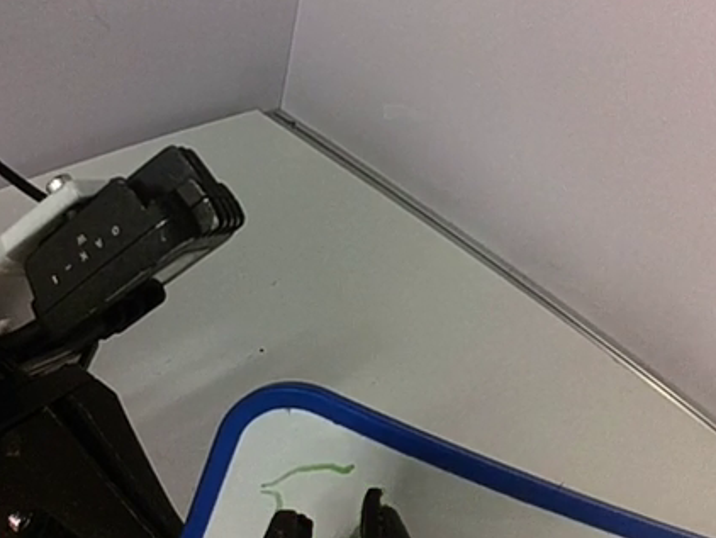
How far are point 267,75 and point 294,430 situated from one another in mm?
586

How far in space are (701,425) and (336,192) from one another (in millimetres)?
404

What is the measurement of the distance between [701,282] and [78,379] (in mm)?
458

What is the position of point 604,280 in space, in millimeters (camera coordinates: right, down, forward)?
(223, 12, 496)

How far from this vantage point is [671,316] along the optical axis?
462mm

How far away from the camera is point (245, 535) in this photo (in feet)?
0.47

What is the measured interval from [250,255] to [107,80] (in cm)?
22.6

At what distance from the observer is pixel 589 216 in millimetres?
485

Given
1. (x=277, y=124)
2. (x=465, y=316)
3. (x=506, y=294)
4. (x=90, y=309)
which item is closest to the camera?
(x=90, y=309)

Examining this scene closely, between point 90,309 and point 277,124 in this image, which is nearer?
point 90,309

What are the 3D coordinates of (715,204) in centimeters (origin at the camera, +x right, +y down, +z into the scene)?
(28.2, -4.7, 40.2)

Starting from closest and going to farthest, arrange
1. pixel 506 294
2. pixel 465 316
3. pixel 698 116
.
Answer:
1. pixel 698 116
2. pixel 465 316
3. pixel 506 294

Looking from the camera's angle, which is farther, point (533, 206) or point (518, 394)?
point (533, 206)

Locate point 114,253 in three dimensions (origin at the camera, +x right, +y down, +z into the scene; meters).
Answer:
(-0.054, -0.003, 0.121)

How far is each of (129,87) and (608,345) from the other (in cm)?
51.8

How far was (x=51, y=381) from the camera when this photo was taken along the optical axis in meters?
0.15

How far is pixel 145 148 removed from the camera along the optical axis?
550mm

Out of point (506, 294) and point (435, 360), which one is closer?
point (435, 360)

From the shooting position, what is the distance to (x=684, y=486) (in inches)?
15.19

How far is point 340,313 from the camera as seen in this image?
44.7 cm

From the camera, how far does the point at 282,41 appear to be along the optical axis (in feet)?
2.09

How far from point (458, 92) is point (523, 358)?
0.25 m

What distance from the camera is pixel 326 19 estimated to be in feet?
1.97
